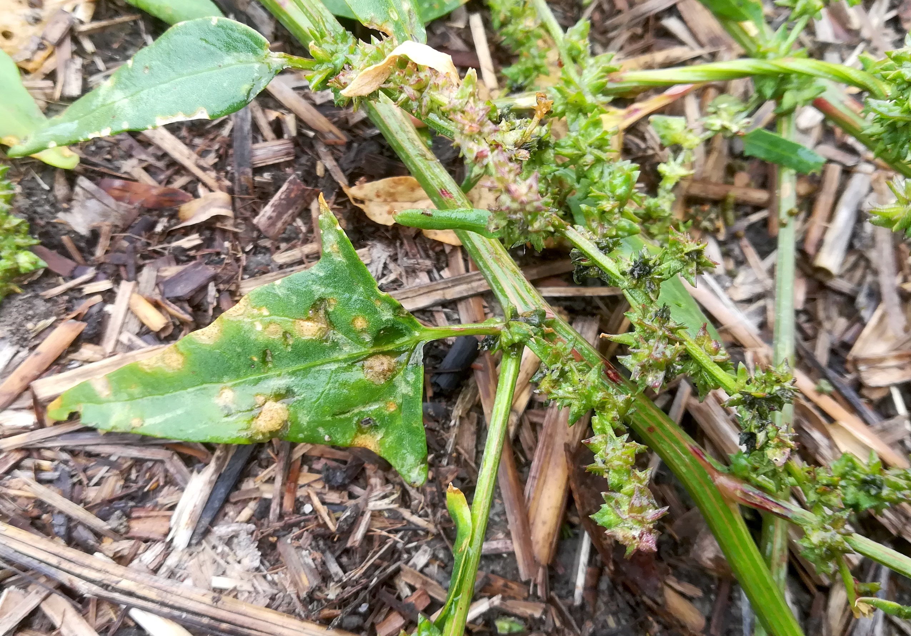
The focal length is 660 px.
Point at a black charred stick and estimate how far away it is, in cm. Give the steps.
Location: (222, 489)
Endpoints: (190, 544), (248, 444)
Span in the image = √((248 − 190)² + (544 − 444)²) = 116 px
Actual span ≈ 1.9 cm
Distance = focal length × actual span ÷ span in the image = 660 × 1.9 ÷ 116 = 10.8 cm
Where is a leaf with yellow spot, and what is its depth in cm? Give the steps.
Location: (283, 371)
Endpoints: (51, 404), (434, 336)
Span in the image = √((434 − 51)² + (404 − 336)²) = 389 px
Actual span ≈ 5.9 cm
Distance = focal length × actual span ÷ span in the image = 660 × 5.9 ÷ 389 = 10.0 cm
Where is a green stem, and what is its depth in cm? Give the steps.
Location: (741, 71)
Endpoints: (610, 76), (881, 82)
Span in the image = √((881 − 610)² + (82 − 76)²) = 271 px
Actual span ≈ 4.5 cm
Distance = focal length × actual span ÷ span in the image = 660 × 4.5 ÷ 271 = 11.0 cm
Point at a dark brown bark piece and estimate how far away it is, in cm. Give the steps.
Location: (144, 194)
Endpoints: (98, 186), (191, 199)
Span in the image = √((191 − 98)² + (199 − 186)²) = 94 px
Actual span ≈ 1.7 cm
Distance = focal length × actual span ÷ span in the image = 660 × 1.7 ÷ 94 = 11.9 cm
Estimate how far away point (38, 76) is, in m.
0.117
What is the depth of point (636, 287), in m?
0.084
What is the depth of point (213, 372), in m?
0.098
